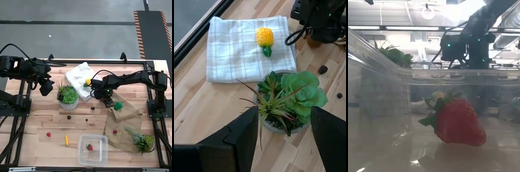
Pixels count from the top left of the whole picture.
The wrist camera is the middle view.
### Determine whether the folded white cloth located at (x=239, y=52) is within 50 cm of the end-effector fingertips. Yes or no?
Yes

